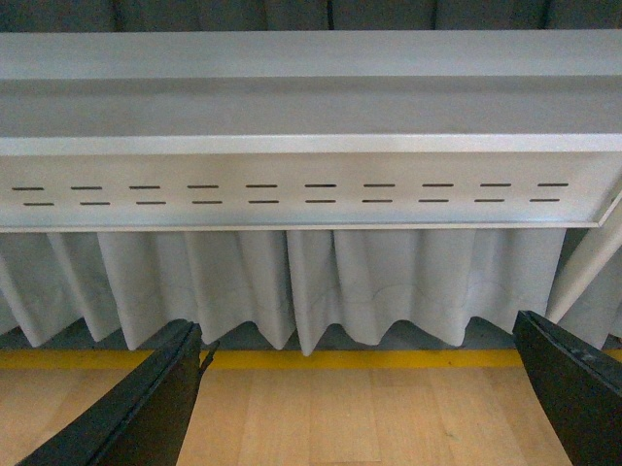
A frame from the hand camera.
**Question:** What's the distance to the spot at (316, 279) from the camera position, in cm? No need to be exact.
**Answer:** 72

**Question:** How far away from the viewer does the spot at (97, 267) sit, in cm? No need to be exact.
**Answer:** 75

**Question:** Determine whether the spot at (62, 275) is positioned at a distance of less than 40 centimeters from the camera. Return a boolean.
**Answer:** False

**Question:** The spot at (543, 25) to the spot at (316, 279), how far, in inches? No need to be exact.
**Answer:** 22

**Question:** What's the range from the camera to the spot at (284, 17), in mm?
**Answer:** 540

